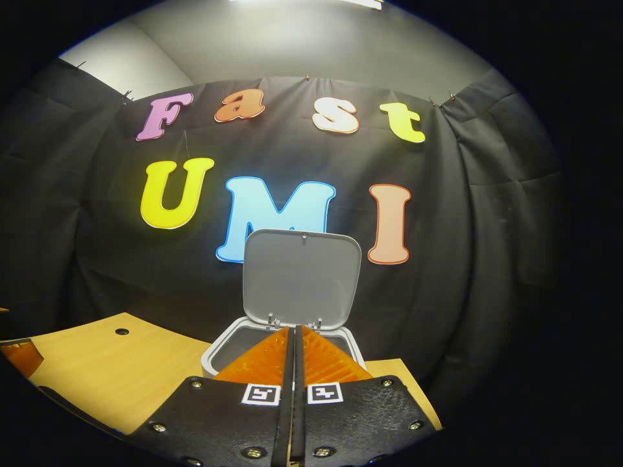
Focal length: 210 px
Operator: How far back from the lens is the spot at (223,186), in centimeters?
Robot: 61.4 centimeters
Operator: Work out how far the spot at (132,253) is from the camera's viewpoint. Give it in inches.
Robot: 21.6 inches
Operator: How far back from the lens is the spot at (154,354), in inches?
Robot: 14.5 inches
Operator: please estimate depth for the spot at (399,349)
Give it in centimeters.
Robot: 63.4 centimeters
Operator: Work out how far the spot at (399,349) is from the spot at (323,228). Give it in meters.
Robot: 0.606 meters
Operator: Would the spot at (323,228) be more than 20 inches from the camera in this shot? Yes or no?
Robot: yes
